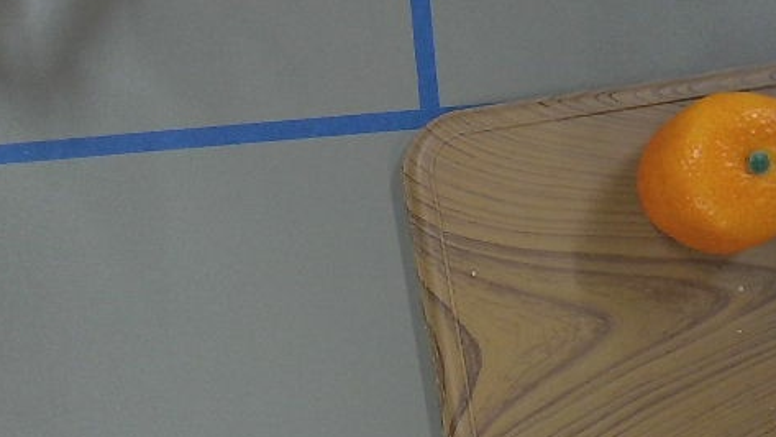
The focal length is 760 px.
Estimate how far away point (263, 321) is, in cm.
37.9
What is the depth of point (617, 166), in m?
0.376
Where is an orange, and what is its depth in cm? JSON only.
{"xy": [730, 171], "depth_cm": 32.4}
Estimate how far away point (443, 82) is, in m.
0.388
